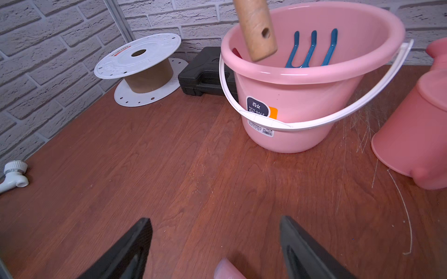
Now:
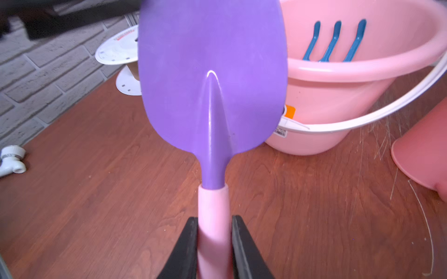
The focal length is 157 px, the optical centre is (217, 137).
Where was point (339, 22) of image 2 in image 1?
[314, 32]
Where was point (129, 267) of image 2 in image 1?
hidden
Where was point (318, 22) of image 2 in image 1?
[297, 32]
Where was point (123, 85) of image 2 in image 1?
[121, 97]
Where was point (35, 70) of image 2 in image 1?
[36, 87]
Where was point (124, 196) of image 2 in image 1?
[125, 202]
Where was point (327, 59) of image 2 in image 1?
[307, 65]
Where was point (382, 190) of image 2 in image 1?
[365, 179]
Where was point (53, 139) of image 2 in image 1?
[55, 153]
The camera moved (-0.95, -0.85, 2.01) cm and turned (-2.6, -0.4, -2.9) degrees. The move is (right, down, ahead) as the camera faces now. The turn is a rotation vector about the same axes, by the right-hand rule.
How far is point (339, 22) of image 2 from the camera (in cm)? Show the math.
In image 1: (314, 32)
Lens distortion: small, but non-square pixels can throw off triangulation
Estimated depth ≈ 23.3 cm
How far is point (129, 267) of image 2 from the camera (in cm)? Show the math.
In image 1: hidden, so can't triangulate
Estimated depth ≈ 23.2 cm
